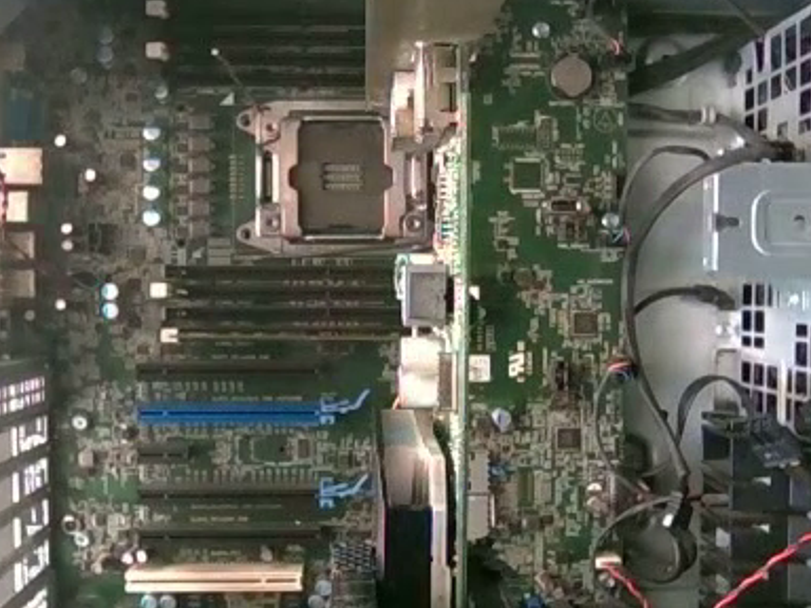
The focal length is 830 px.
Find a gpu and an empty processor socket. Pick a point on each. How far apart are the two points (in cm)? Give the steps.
Gpu: at (415, 594), depth: about 12.5 cm
Empty processor socket: at (309, 169), depth: about 40.9 cm
Difference across the image: about 12.1 cm
Depth difference = 40.9 - 12.5 = 28.4 cm
Straight-line distance = sqrt(difference across the image^2 + depth difference^2) = sqrt(12.1^2 + 28.4^2) = 30.9 cm
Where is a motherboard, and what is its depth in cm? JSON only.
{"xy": [235, 226], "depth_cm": 41.0}
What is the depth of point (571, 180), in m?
0.42
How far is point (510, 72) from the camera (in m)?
0.41
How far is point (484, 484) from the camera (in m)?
0.41
